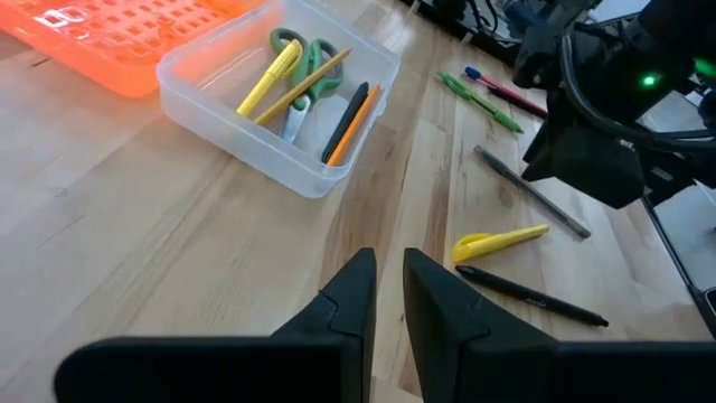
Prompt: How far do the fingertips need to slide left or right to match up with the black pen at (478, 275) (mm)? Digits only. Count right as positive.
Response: 76

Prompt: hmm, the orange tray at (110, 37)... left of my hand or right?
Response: left

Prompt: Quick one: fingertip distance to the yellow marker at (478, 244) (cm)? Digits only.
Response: 19.3

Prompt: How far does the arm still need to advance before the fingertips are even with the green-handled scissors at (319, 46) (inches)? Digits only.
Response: 11.8

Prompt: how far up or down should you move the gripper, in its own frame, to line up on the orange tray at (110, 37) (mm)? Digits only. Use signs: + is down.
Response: -81

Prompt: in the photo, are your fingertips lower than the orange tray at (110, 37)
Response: yes

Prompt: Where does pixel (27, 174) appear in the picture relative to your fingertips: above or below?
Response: above

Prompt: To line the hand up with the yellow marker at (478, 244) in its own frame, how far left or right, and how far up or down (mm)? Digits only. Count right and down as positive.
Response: [81, 71]

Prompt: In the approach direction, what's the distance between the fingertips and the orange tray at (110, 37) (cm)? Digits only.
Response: 18.9

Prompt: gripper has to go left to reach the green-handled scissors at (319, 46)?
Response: yes

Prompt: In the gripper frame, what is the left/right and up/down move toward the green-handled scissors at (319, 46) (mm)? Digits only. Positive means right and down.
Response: [-53, -81]

